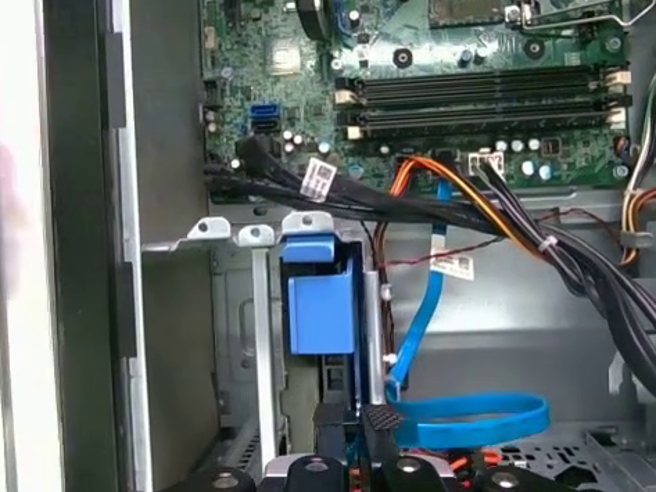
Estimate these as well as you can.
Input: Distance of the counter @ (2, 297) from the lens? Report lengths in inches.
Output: 14.5
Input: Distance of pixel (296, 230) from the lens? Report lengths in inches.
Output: 7.3
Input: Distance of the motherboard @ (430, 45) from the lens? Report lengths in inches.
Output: 12.5
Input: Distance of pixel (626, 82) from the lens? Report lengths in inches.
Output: 11.5
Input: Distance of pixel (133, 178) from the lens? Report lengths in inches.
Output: 7.1
